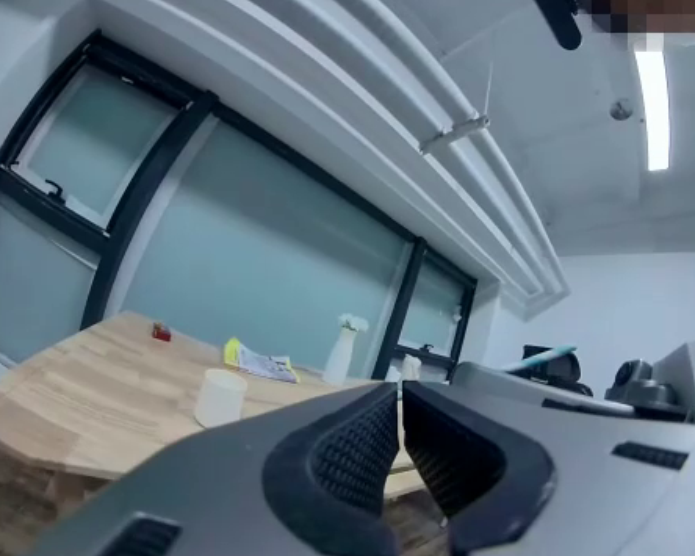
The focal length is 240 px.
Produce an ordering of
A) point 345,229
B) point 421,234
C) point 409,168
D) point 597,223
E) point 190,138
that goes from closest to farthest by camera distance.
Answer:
point 190,138, point 409,168, point 345,229, point 421,234, point 597,223

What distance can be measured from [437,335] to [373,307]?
2.537 feet

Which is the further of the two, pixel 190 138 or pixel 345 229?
pixel 345 229

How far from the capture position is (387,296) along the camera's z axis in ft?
5.578

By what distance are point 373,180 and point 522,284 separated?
2.169m

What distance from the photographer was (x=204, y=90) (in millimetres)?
962

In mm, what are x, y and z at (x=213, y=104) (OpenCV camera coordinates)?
(-736, -874, 1002)

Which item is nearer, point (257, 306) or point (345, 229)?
point (257, 306)

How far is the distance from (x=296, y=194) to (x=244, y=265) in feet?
1.622

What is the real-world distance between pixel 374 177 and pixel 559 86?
1.896m

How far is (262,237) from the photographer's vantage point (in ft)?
4.150

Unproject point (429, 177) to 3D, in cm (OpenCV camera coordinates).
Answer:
(50.4, -63.4, 133.8)

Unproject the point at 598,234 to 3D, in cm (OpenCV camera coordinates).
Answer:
(302.7, -49.2, 186.1)

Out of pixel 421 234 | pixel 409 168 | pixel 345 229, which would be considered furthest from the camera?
pixel 421 234

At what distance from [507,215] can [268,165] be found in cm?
157.7

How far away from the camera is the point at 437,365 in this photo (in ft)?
6.465

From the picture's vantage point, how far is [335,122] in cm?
108.0

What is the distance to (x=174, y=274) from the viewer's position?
1.059 m

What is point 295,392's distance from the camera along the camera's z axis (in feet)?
2.351

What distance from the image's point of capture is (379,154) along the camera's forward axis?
4.033ft

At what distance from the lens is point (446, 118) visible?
0.953 meters

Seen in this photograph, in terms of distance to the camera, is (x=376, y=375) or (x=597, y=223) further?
(x=597, y=223)

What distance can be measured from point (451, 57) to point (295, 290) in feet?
6.701
